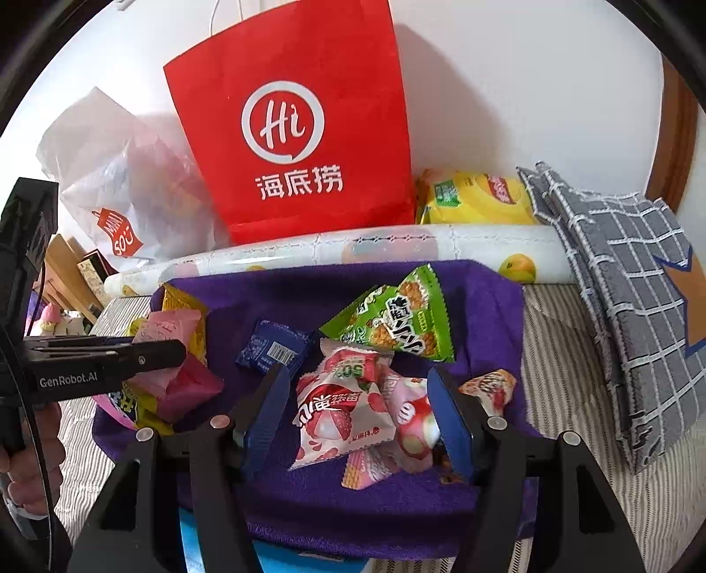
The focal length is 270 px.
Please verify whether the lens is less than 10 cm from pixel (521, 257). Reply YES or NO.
NO
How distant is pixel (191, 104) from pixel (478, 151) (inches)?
13.5 in
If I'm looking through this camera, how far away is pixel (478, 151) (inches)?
11.5 in
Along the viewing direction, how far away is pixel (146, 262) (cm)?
29.5 cm
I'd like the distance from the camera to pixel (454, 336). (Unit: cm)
19.2 cm
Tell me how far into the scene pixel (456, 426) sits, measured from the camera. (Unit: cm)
7.8 cm
